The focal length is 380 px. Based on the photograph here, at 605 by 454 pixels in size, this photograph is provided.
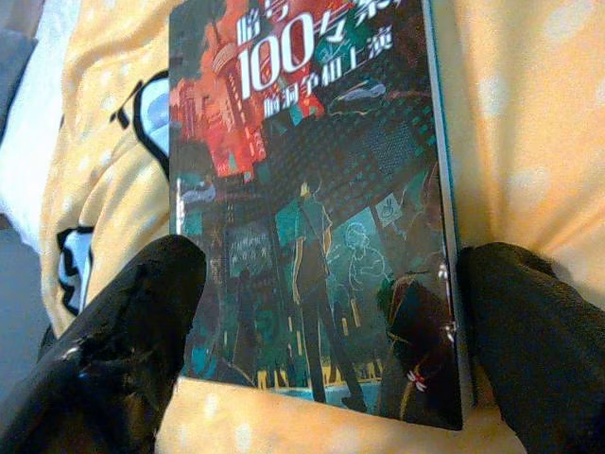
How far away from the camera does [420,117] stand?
0.103 metres

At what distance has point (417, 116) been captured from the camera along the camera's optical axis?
104 mm

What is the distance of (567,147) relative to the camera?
0.093 meters

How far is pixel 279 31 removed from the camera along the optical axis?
14.5 centimetres

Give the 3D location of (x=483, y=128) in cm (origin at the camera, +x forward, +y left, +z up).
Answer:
(10.3, -4.9, 2.6)

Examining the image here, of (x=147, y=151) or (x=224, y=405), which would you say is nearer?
(x=224, y=405)

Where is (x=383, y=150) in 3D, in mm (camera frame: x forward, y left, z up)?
(109, -23, 21)

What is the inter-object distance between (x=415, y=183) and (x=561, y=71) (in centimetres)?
4.5

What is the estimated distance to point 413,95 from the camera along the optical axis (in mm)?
105

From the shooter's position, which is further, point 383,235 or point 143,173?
point 143,173

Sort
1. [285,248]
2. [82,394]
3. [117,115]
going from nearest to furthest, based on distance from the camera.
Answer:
[82,394] < [285,248] < [117,115]

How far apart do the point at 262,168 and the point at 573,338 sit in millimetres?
109

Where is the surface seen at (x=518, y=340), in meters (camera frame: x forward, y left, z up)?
(0.075, -0.043, -0.022)

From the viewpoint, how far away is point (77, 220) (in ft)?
0.803

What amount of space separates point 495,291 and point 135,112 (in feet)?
0.696

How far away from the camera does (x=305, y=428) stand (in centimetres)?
12.9

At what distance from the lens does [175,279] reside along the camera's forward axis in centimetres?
8.3

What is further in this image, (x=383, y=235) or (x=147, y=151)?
(x=147, y=151)

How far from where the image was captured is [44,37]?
86.1 cm

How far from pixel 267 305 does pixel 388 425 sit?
53 mm

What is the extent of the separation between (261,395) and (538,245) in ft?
0.338

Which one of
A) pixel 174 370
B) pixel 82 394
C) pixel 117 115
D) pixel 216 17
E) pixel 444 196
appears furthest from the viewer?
pixel 117 115

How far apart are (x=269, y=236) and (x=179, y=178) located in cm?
7.0
